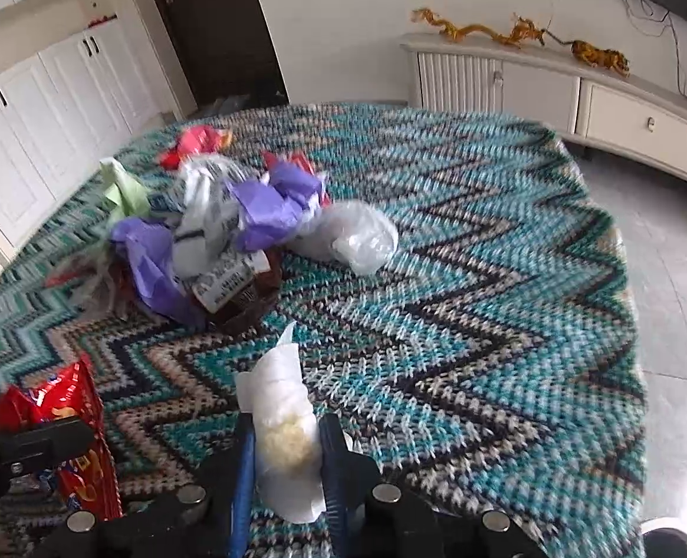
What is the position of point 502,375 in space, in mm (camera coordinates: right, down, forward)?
(68, 37, 139)

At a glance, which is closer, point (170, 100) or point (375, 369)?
point (375, 369)

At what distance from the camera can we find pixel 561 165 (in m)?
0.243

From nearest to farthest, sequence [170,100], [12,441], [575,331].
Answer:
1. [12,441]
2. [575,331]
3. [170,100]

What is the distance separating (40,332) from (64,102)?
2.037 meters

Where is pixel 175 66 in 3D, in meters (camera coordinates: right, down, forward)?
(-1.072, -1.542, 2.017)

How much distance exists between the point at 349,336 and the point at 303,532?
8.7cm

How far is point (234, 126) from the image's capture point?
390 mm

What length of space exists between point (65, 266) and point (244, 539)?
0.246 m

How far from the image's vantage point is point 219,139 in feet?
1.071

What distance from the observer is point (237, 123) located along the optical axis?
394mm

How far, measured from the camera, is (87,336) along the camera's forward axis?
0.190 meters

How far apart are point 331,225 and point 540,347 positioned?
11.4 cm

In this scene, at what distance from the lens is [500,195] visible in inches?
8.90

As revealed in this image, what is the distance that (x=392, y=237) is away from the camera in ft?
0.571

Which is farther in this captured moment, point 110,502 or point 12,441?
point 110,502

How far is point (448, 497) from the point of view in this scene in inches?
4.23

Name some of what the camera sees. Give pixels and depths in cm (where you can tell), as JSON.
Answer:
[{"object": "white wall cupboards", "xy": [27, 116], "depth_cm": 118.4}, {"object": "clear bag", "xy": [352, 234]}, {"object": "white wad", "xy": [288, 436], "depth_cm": 10.4}]
